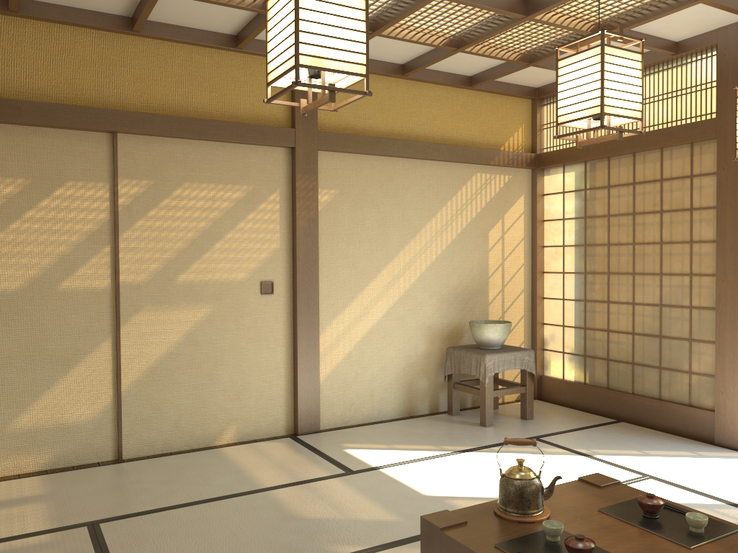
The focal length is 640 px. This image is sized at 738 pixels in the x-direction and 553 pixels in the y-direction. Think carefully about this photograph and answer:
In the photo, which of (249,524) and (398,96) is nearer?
(249,524)

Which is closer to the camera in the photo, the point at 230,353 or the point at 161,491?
the point at 161,491

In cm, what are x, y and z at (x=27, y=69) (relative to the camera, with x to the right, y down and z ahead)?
(-216, -131, 405)

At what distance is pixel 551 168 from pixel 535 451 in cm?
282

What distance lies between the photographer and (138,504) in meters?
3.55

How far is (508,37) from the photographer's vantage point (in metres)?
4.72

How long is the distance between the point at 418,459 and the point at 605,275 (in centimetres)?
246

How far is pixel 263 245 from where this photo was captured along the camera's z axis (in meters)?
4.86

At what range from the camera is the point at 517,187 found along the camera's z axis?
6.11m

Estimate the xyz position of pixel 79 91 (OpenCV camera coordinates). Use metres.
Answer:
(-1.90, -1.22, 4.20)

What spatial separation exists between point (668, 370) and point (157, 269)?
396cm

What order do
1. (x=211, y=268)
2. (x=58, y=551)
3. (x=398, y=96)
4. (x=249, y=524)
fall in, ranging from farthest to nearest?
(x=398, y=96) > (x=211, y=268) > (x=249, y=524) > (x=58, y=551)

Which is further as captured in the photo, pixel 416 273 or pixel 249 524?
pixel 416 273

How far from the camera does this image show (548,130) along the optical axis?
611 cm

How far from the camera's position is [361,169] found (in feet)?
17.3

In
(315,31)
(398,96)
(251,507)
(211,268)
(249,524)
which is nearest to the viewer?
(315,31)

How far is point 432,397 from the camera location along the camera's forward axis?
566 centimetres

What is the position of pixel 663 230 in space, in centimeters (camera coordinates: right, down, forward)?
(233, -36, 507)

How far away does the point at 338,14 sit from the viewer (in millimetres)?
1734

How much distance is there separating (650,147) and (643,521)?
348cm

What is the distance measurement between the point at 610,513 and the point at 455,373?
3.01 metres

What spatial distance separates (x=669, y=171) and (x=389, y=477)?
3219 millimetres

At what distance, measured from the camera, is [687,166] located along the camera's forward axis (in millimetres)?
4878
